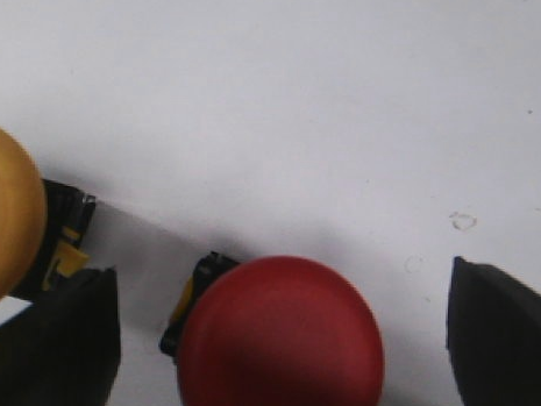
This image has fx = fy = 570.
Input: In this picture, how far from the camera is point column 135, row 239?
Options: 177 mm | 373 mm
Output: 177 mm
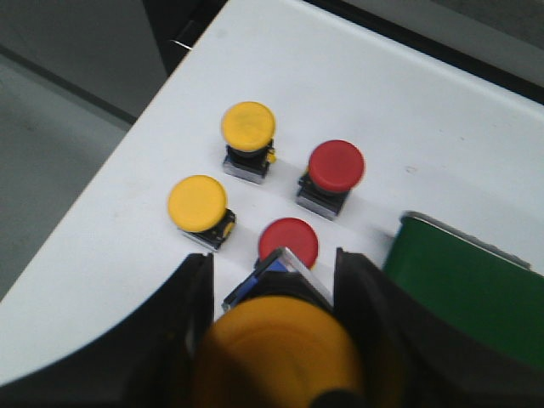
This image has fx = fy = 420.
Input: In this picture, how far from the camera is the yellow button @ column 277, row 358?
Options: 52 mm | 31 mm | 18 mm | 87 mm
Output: 87 mm
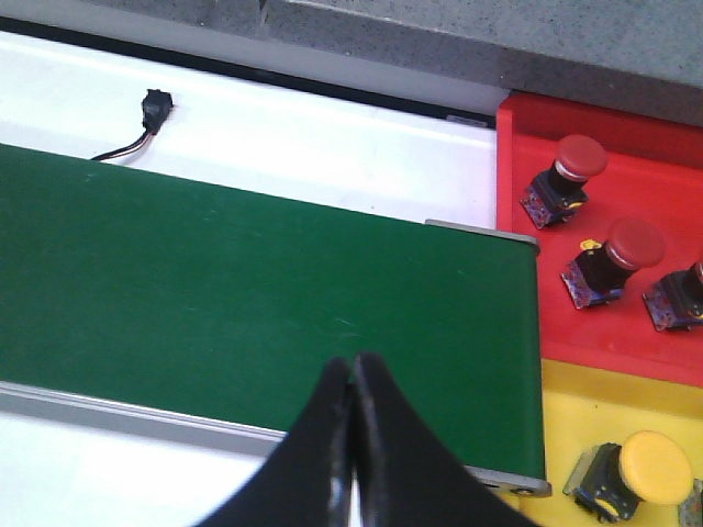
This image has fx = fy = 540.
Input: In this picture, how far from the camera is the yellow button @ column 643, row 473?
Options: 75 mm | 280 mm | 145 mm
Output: 280 mm
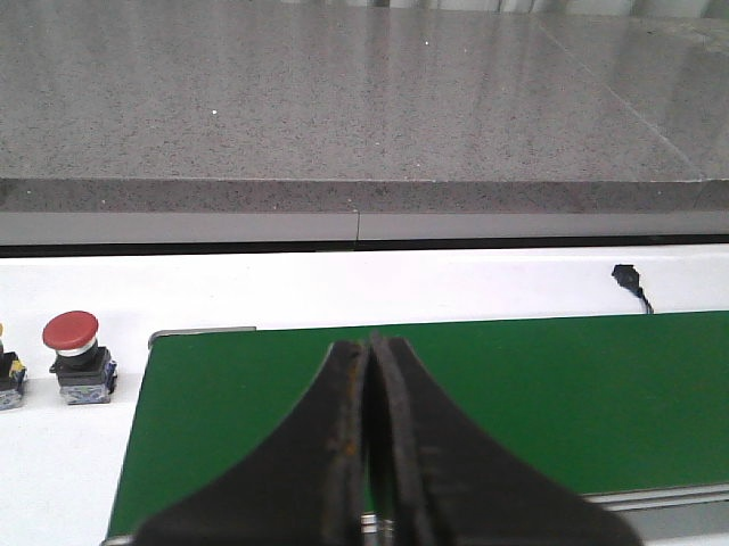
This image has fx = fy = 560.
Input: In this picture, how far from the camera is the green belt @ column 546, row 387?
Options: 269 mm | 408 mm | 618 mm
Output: 408 mm
